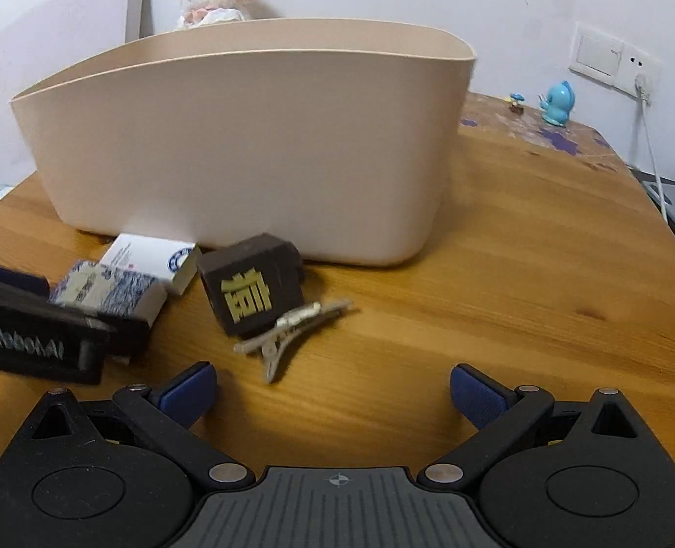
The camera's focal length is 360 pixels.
**Measure how much further back pixel [482, 192] is relative to pixel [121, 104].**
14.2 cm

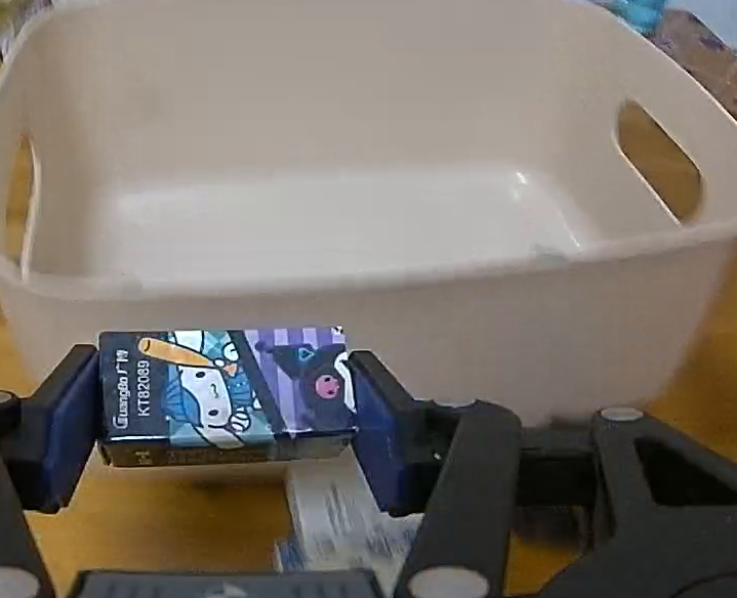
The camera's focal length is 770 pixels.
**Measure how much further back pixel [149, 132] is relative to pixel [654, 308].**
11.4 cm

